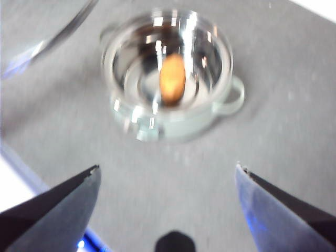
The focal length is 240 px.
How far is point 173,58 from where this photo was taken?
0.47m

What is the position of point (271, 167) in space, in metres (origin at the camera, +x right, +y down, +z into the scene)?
(0.203, 0.087, 0.486)

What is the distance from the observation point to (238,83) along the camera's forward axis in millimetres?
425

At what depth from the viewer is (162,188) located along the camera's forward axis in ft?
1.55

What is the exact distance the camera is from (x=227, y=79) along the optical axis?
0.41m

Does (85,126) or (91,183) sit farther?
(85,126)

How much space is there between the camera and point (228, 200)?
46.3 centimetres

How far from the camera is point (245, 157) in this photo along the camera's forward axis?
49.5 centimetres

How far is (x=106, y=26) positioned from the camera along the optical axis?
62.9 cm

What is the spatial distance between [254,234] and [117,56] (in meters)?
0.39

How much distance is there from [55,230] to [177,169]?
40.9 centimetres

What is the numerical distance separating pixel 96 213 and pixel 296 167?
0.41m

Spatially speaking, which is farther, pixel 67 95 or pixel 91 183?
pixel 67 95

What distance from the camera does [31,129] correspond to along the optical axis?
0.52 m

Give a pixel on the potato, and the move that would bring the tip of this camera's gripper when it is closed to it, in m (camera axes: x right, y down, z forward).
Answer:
[172,79], offset (0.001, -0.113, 0.316)

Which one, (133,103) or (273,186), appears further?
(133,103)

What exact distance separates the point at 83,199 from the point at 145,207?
377 millimetres

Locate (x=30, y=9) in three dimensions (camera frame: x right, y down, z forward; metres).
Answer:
(-0.390, -0.318, 0.650)
